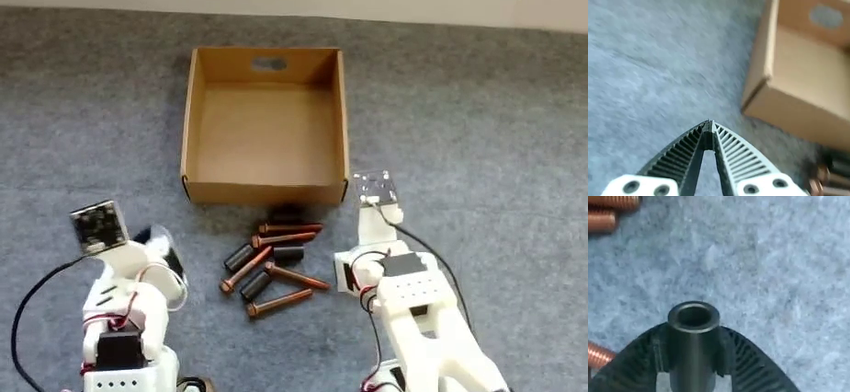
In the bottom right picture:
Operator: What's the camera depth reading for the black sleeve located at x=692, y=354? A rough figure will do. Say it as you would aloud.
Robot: Eleven centimetres
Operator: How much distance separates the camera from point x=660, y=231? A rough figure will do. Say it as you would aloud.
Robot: Fourteen centimetres
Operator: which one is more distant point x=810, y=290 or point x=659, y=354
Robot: Point x=810, y=290
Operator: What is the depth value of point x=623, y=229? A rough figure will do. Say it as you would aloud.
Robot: Fourteen centimetres
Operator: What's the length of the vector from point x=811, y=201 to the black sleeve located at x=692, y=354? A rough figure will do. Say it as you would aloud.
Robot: Eight centimetres
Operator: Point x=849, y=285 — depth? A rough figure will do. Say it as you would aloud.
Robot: Thirteen centimetres
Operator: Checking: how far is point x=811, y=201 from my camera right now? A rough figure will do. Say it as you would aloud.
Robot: Thirteen centimetres
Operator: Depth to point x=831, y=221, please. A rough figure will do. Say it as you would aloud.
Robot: Thirteen centimetres
